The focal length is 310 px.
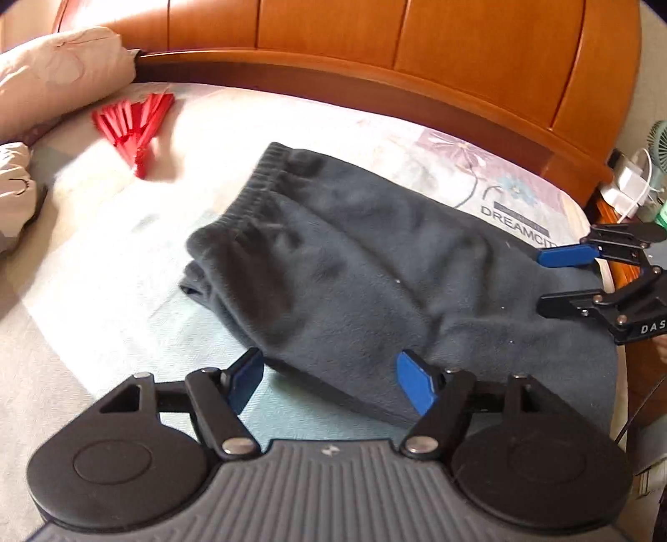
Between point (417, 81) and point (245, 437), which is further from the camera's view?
point (417, 81)

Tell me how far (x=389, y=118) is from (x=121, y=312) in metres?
0.43

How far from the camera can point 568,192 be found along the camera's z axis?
1.213ft

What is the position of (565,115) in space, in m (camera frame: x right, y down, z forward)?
(0.341, -0.239, 0.302)

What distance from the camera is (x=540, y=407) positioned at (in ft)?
0.23

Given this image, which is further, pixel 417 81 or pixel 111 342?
pixel 417 81

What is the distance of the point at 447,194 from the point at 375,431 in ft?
0.78

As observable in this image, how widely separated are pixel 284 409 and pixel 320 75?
0.48 m

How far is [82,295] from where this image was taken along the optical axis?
0.18 m

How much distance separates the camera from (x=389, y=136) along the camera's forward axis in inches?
14.40

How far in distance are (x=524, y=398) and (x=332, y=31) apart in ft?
1.74

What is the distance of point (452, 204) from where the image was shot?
279 mm

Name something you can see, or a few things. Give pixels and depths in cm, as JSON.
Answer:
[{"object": "dark grey trousers", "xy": [334, 267], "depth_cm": 18.6}, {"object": "bed", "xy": [125, 259], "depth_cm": 20.4}, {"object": "wooden headboard", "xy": [375, 46], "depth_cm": 37.1}]

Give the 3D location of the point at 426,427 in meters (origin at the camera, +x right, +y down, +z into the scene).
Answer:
(0.023, 0.034, 0.065)

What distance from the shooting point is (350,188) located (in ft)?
0.74

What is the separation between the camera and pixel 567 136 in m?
0.32

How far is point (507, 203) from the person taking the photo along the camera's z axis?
0.30 m

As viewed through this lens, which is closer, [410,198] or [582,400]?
[582,400]
